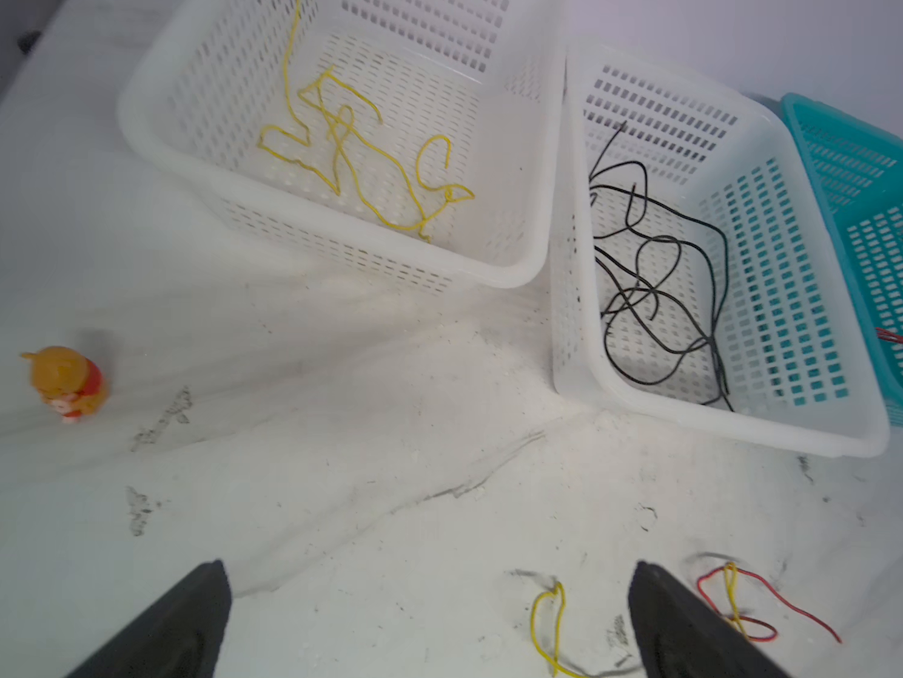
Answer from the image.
Prompt: Which image direction, right or left, takes a centred tool toward the teal basket at 894,220?
Response: Right.

Prompt: For someone facing the lens head-on, which arm, left or right, could reach the teal basket at 894,220 without crossing their body?
Response: Left.

